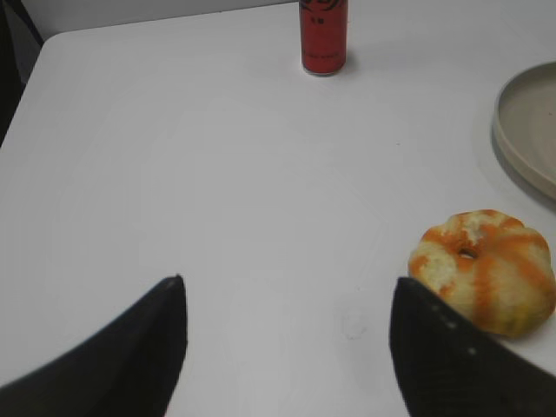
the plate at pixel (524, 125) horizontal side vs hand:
right
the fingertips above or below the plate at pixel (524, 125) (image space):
below
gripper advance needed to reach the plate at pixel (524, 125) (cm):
32.0
